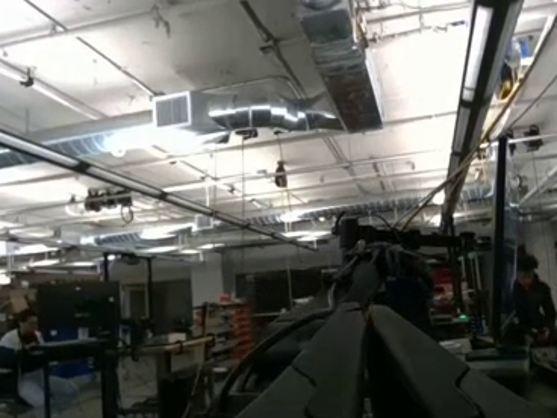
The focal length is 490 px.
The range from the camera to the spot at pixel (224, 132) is three hundred eighty centimetres.
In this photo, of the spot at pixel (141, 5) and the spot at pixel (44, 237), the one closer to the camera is the spot at pixel (141, 5).
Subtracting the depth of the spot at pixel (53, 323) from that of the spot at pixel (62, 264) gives one hundred twelve centimetres.
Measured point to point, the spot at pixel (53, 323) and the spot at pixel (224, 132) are two hundred fifty-three centimetres apart.
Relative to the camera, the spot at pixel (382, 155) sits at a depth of five hundred thirty-two centimetres.
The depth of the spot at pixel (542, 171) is five hundred eight centimetres.
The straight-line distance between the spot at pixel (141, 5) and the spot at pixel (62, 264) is three hundred sixty-six centimetres.
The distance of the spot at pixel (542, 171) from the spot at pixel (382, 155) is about one hundred seventy-four centimetres.
